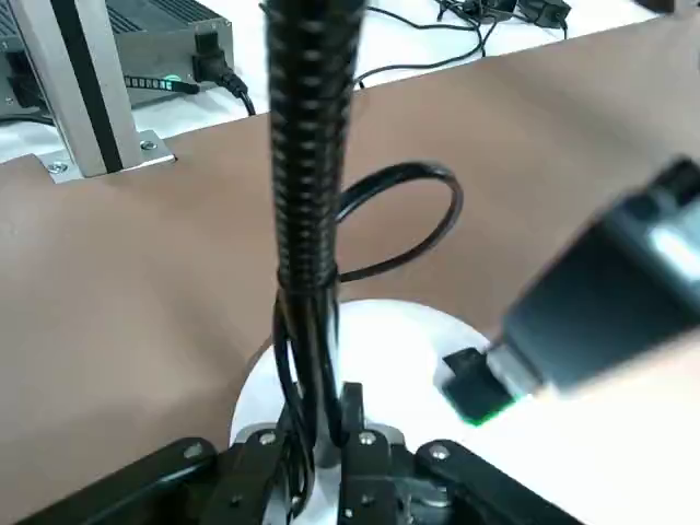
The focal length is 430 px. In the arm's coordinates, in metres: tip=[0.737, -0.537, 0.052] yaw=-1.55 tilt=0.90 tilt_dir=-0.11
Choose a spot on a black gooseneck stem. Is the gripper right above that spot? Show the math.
Black gooseneck stem: at (306, 164)
Going straight down, the gripper lands at: (318, 449)
Error right in the picture ≈ -0.014 m
Error up in the picture ≈ -0.022 m (as if seen from straight overhead; perspective puts the point's pixel above the landing spot)
Picture right, in the arm's axes = (cos(yaw), sin(yaw)) = (cos(-1.55), sin(-1.55)) = (0.021, -1.000)
Picture up, in the arm's axes = (-sin(yaw), cos(yaw)) = (1.000, 0.021)
Move = error right × picture right + error up × picture up = -0.014 × (0.021, -1.000) + (-0.022) × (1.000, 0.021) = (-0.022, 0.014) m
Goal = tip + move = (0.737, -0.537) + (-0.022, 0.014) = (0.715, -0.523) m
Length of the move = √((-0.022)² + 0.014²) = 0.026 m
Lined up (within 0.02 m)? 0.026 ≥ 0.02, so no
